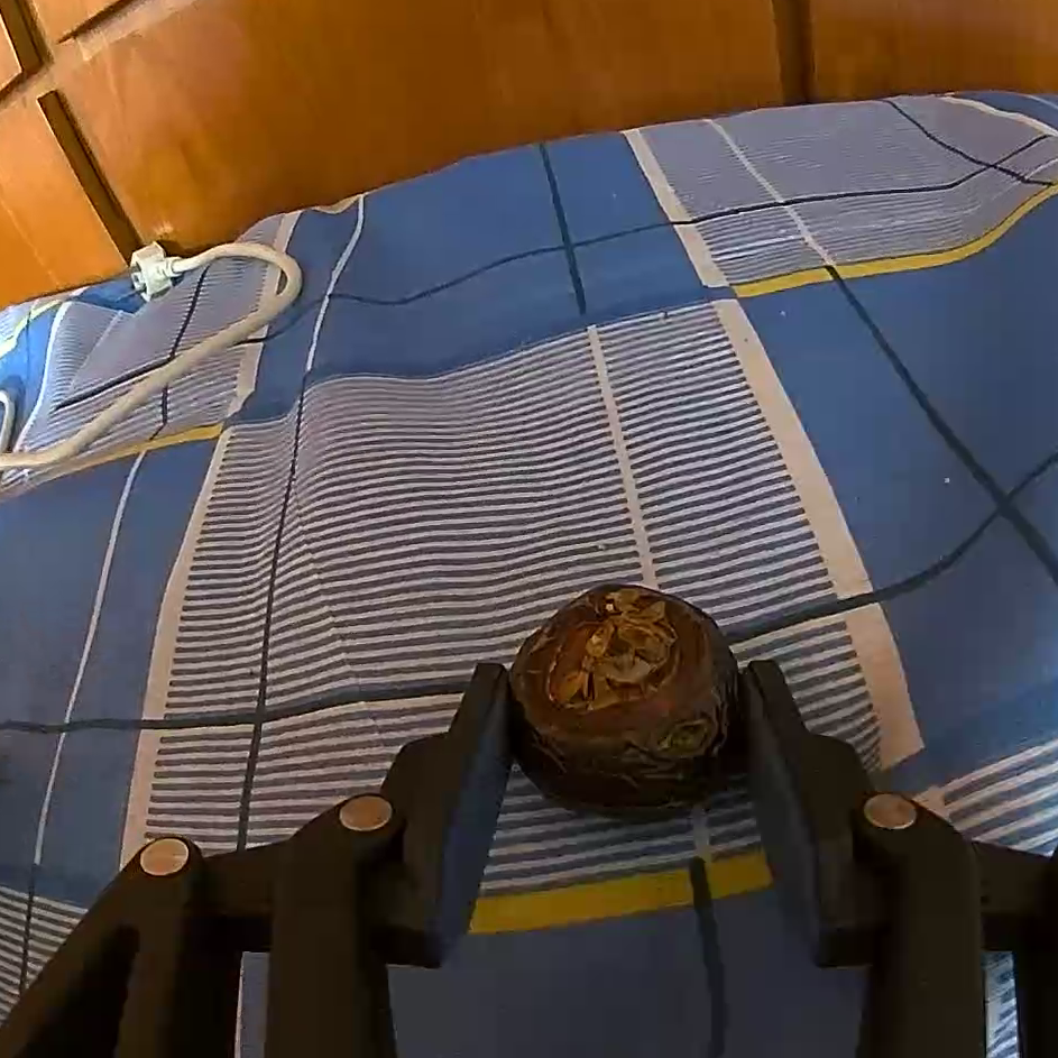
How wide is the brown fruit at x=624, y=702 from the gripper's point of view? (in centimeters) The breadth of the brown fruit at x=624, y=702 is about 3.7 cm.
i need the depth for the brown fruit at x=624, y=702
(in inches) The distance between the lens and the brown fruit at x=624, y=702 is 4.1 in.
